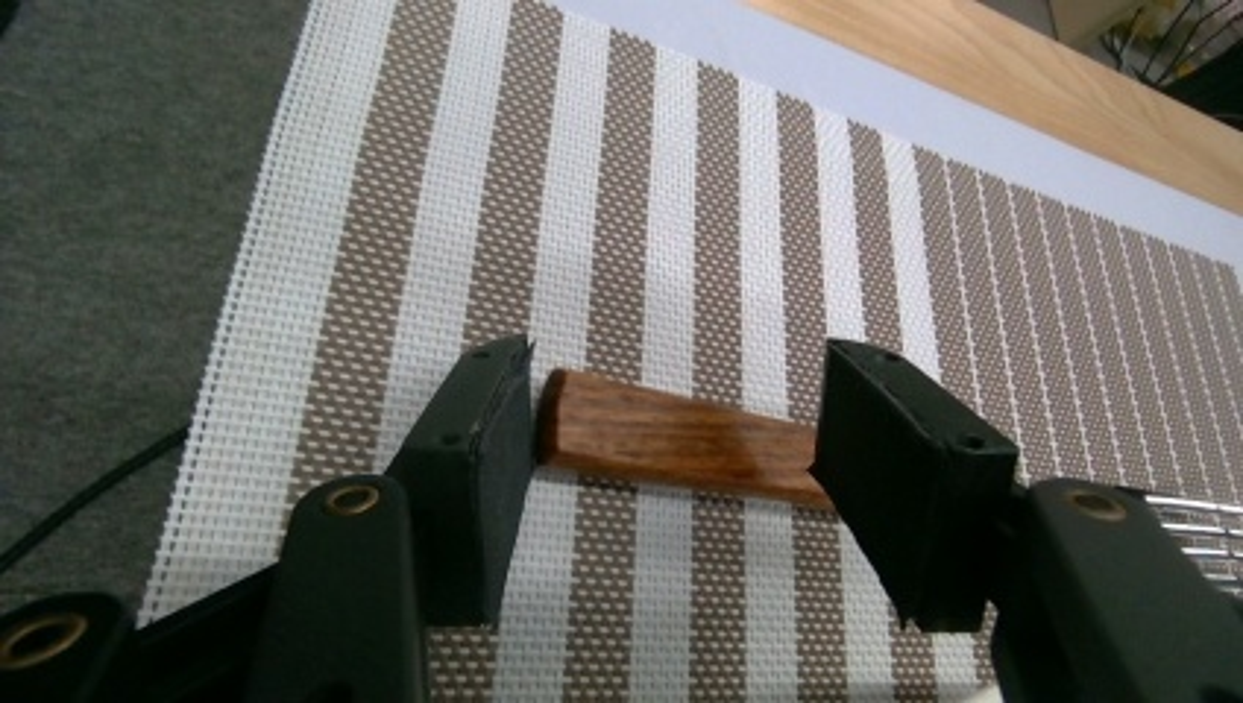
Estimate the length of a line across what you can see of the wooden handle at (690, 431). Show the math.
Real size ~ 1.5 cm
Opposite edges: (680, 483), (697, 400)
Size in the image = sqrt((697 - 680)**2 + (483 - 400)**2) = 85 px
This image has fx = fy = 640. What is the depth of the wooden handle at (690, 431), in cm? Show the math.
Distance = focal length * real size / size in the image = 640 * 1.5 / 85 = 11.3 cm
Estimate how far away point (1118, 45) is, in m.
1.722
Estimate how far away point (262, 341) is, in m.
0.098
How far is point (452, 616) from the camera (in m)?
0.070
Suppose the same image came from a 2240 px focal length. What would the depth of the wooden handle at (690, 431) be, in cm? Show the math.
Distance = focal length * real size / size in the image = 2240 * 1.5 / 85 = 39.5 cm
